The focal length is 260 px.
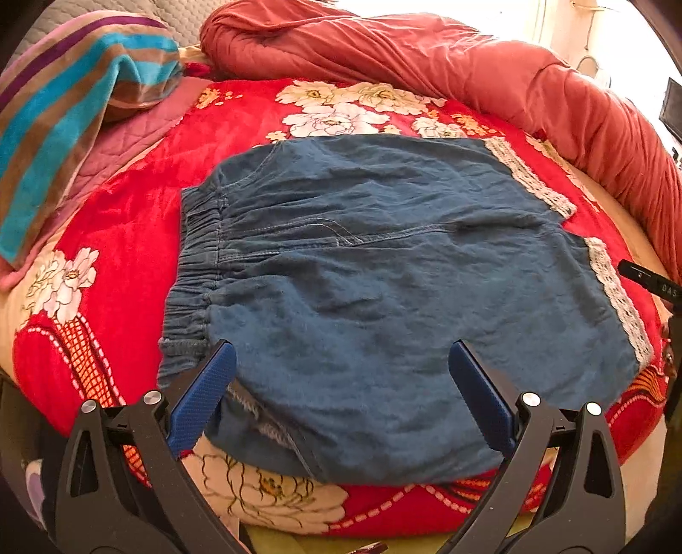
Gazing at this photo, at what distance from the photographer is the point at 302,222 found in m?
0.202

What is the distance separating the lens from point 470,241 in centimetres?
21.2

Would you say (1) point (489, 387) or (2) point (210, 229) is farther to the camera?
(2) point (210, 229)

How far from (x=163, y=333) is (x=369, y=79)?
0.641 meters

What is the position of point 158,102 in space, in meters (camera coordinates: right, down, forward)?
(-0.374, -0.350, 0.357)

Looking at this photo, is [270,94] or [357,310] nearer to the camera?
[357,310]

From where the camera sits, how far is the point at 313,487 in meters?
0.111

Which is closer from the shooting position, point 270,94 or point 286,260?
point 286,260

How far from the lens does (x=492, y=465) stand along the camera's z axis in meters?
0.107

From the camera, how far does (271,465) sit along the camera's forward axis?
107mm

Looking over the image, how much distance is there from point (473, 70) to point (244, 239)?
0.629m

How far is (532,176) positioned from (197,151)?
53.8cm

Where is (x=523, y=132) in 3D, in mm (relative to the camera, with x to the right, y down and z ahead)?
(452, -344, 462)

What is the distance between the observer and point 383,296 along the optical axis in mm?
172

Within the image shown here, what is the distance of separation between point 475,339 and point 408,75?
1.907 feet

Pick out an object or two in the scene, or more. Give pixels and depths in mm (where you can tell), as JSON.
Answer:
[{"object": "red floral blanket", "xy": [128, 222], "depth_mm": 218}, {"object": "blue denim lace-hemmed pants", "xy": [383, 298]}]

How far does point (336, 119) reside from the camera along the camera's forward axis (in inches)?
14.33

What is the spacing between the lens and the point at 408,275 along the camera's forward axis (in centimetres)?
18.4
